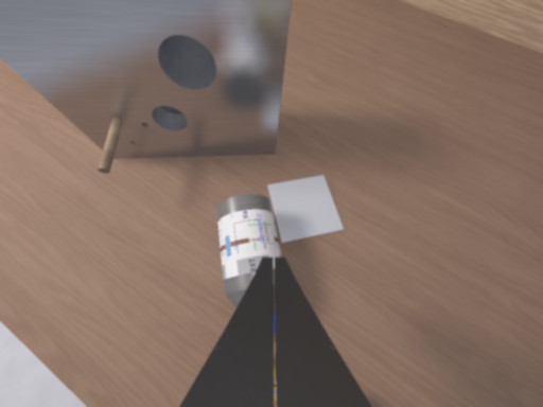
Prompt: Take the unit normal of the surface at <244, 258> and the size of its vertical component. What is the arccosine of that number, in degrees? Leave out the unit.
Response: 12

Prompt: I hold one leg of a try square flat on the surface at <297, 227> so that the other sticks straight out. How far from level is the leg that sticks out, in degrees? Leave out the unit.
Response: 90

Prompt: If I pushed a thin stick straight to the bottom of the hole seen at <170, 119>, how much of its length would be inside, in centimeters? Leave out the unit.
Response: 2.3

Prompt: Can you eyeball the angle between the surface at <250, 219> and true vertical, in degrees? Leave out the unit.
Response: 81

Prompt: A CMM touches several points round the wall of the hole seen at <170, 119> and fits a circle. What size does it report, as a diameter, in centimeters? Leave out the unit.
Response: 3.2

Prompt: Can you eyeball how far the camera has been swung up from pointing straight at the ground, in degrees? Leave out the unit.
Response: 23

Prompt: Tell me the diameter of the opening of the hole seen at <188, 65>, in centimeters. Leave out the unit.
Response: 4.2

